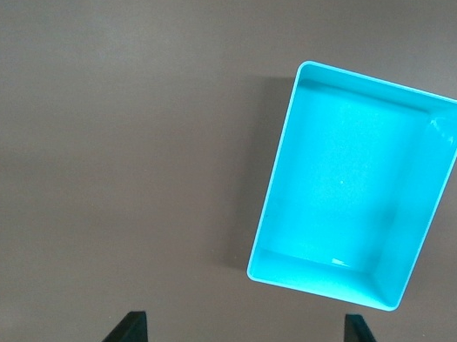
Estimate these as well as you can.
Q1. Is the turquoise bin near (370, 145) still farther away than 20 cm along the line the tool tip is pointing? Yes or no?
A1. Yes

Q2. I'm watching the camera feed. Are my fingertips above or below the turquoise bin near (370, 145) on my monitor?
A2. Below

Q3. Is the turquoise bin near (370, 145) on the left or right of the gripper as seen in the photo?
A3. right

